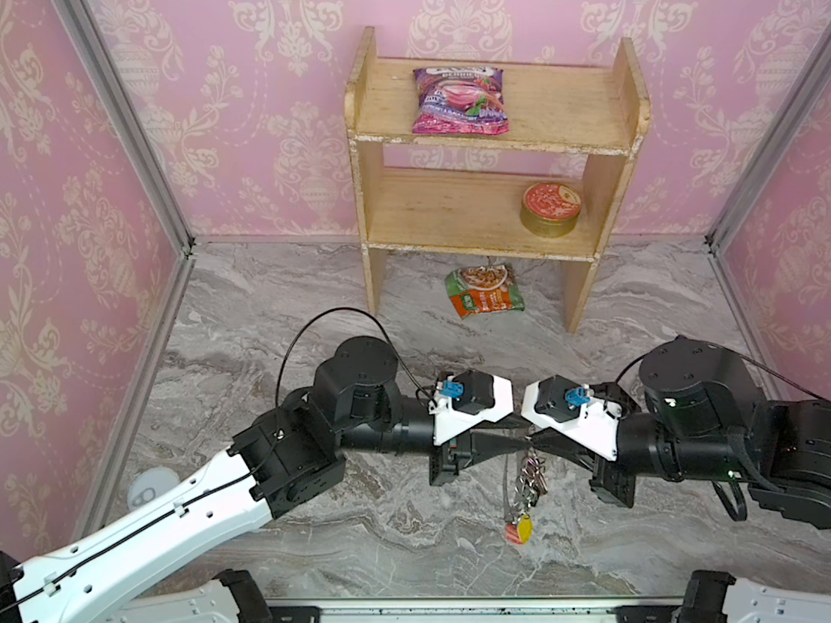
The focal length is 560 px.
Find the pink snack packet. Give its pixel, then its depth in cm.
(450, 100), 76.9 cm
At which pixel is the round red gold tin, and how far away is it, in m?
(549, 210), 0.930 m
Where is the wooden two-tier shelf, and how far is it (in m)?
(600, 116), 0.796 m
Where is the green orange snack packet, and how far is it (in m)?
(475, 288), 1.127 m
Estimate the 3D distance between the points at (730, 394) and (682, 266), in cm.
87.5
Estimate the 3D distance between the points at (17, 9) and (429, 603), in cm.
100.7
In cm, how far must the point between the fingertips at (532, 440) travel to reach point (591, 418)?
12.8
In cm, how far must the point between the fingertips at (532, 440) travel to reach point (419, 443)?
13.1
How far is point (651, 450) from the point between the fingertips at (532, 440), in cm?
14.1
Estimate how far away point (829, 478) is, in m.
0.378
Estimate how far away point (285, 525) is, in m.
0.846
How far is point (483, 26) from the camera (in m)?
0.912
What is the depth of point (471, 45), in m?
0.938
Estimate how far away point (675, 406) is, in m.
0.418
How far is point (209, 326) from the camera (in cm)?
109.1
